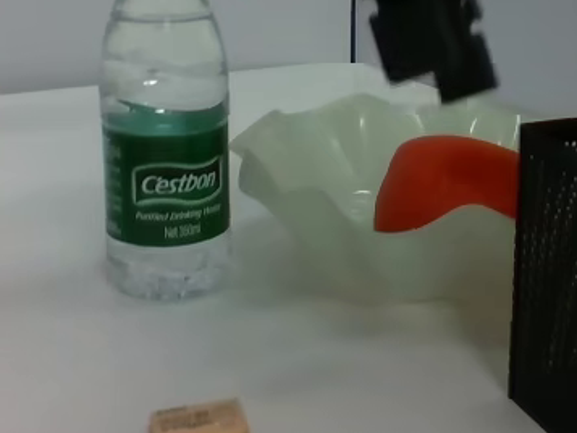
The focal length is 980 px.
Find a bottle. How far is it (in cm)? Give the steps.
Location: (167, 79)
Edge pixels: (102, 108), (227, 106)
Size in the image = sqrt((227 - 102)^2 + (108 - 106)^2) = 125 px
Physical size: about 5.6 cm
Depth = focal length * physical size / size in the image = 980 * 5.6 / 125 = 43.9 cm
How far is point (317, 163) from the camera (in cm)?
57.0
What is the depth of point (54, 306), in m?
0.45
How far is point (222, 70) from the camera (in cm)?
45.5
